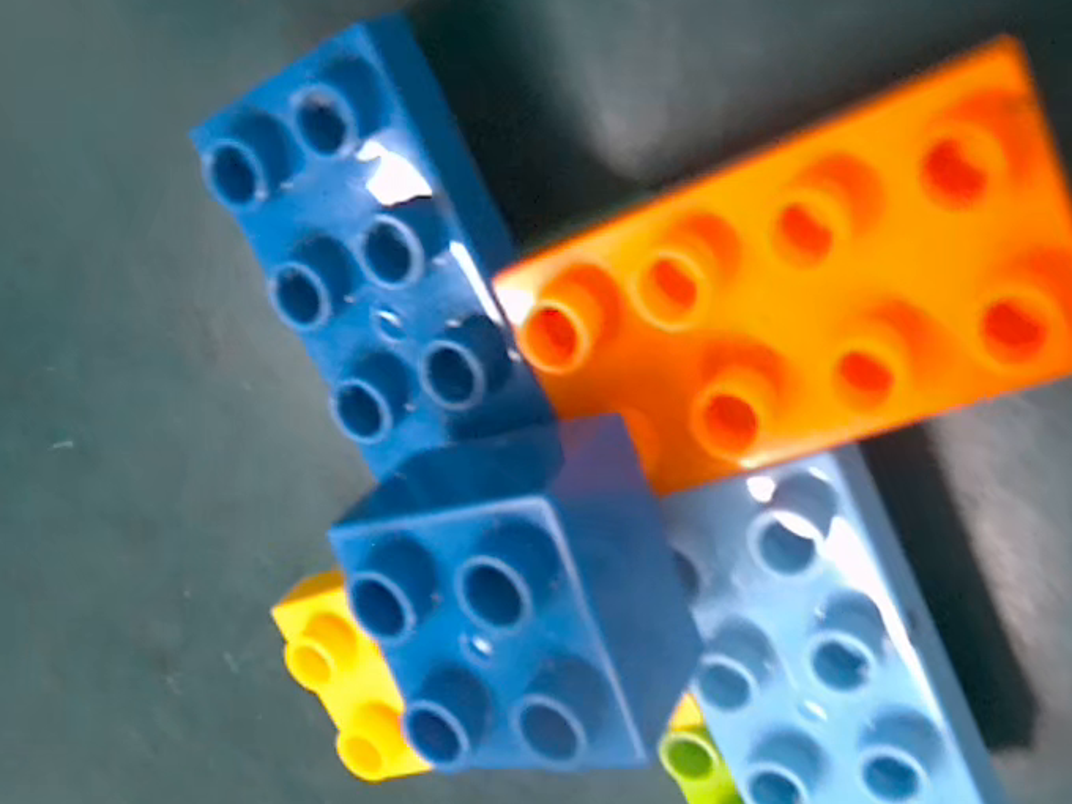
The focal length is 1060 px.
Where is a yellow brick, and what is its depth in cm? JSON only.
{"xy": [335, 664], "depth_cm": 16.6}
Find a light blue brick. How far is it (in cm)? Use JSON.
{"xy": [839, 716], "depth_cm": 14.0}
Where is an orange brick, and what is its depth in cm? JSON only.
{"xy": [859, 282], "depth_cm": 11.5}
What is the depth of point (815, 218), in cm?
11.5
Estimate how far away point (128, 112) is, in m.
0.175
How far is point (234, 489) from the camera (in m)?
0.196
